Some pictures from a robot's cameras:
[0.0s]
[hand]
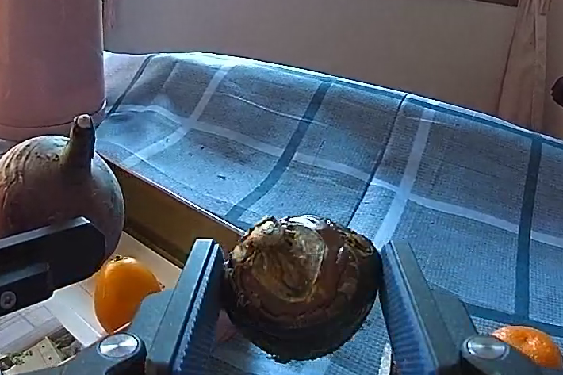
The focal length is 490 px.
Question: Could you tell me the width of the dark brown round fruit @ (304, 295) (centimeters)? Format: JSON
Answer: {"result_cm": 3.7}

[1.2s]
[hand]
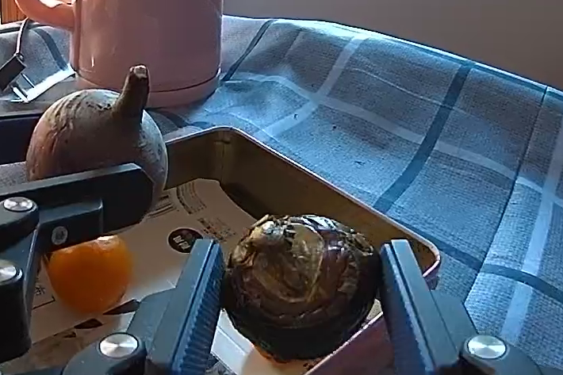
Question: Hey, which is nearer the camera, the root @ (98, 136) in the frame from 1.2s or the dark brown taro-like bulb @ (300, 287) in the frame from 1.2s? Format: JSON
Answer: {"result": "dark brown taro-like bulb"}

